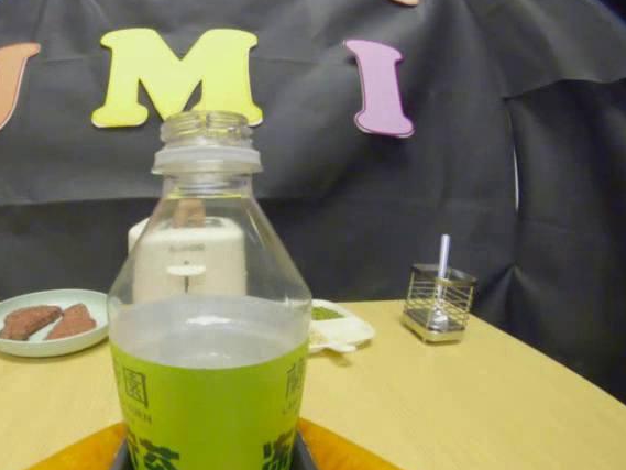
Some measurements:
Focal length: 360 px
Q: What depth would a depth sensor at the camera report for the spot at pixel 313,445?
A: 10.6 cm.
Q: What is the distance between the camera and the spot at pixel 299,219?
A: 71.5 cm.
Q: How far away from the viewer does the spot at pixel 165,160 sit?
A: 9.7 cm.
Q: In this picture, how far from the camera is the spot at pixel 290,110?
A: 69.9 cm.
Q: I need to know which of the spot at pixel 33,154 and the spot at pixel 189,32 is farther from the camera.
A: The spot at pixel 189,32.
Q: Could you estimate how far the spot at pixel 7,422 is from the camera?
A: 15.5 cm.
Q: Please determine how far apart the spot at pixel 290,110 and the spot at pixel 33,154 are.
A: 52.0 cm.
